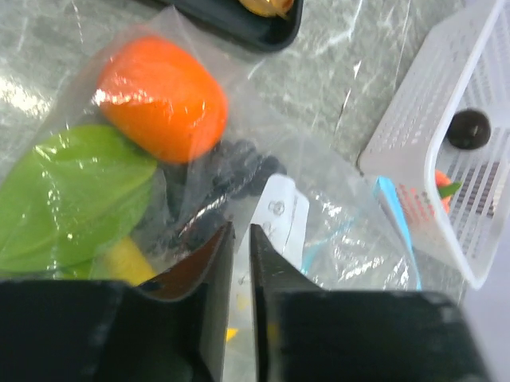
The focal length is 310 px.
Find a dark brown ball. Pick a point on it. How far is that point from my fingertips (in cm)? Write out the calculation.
Where the fingertips would meet: at (241, 230), depth: about 14.9 cm
Dark brown ball: at (468, 128), depth: about 49.0 cm
Forward = object depth - fingertip depth = 49.0 - 14.9 = 34.1 cm
Right of the fingertips: about 34.6 cm
Down from the fingertips: about -12.0 cm
Straight-line distance = sqrt(forward^2 + right^2 + down^2) = sqrt(34.1^2 + 34.6^2 + (-12.0)^2) = 50.0 cm
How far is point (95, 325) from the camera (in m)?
0.03
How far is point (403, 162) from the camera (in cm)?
31.2
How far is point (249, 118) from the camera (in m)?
0.28
